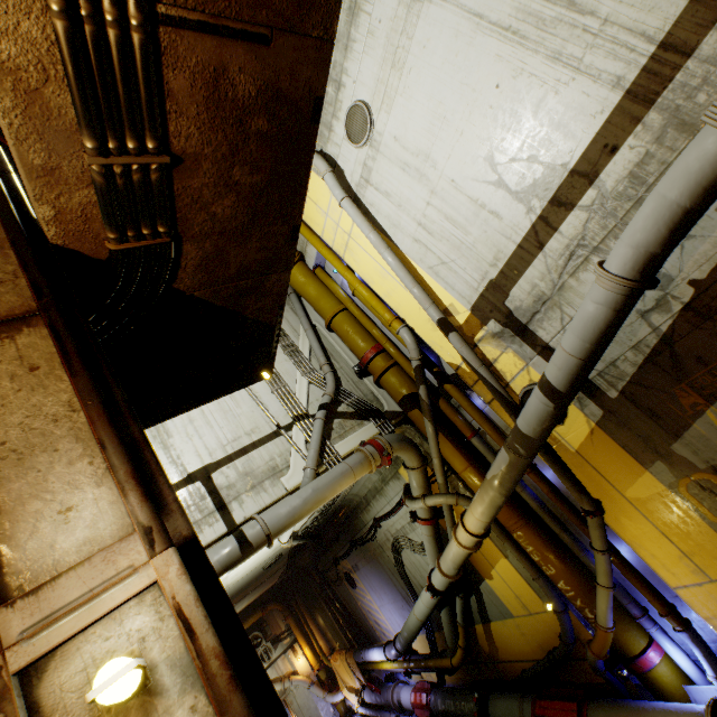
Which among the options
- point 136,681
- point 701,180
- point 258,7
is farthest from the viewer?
point 701,180

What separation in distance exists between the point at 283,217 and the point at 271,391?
5866 millimetres

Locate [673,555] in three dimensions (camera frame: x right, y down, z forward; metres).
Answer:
(4.97, 3.10, 5.65)

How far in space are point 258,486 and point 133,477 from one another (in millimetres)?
6239

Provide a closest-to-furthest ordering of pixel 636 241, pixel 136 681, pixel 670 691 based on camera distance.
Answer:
1. pixel 136 681
2. pixel 636 241
3. pixel 670 691

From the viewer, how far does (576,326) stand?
4453mm

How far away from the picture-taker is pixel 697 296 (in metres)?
4.41

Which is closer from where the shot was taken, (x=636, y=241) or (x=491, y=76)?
(x=636, y=241)

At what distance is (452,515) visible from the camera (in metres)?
8.95

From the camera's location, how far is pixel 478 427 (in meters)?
8.09

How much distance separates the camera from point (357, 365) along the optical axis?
9438 mm

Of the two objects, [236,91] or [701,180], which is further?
[701,180]

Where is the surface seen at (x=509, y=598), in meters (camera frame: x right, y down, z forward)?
(3.73, 5.95, 8.88)

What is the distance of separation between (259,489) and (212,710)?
643 centimetres

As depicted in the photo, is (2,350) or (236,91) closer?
(2,350)

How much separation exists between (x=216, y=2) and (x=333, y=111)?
664 centimetres

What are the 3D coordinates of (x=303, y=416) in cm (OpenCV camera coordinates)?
(-131, 136, 844)

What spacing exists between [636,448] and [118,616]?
6.69m

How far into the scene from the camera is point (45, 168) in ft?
6.74

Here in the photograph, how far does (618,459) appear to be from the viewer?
228 inches

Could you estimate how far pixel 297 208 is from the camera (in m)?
3.42

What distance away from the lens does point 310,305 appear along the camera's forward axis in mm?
10422

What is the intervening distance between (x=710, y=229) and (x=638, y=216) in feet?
4.15
